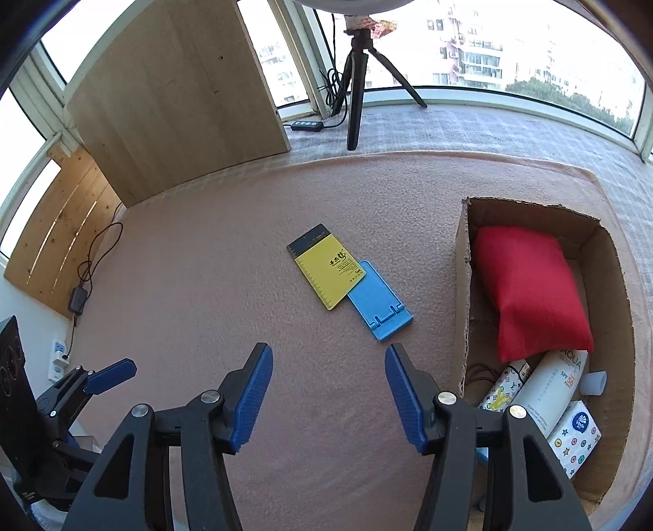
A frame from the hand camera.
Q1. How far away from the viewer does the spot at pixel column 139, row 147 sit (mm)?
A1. Maybe 382 millimetres.

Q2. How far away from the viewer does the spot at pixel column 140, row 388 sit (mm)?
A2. Maybe 260 millimetres.

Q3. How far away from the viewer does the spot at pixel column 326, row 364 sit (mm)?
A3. Maybe 217 millimetres.

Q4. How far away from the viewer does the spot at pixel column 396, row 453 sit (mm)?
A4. Maybe 166 millimetres.

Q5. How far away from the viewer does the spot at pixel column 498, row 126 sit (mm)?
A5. Maybe 300 millimetres.

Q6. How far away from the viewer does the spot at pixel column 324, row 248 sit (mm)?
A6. Maybe 268 millimetres.

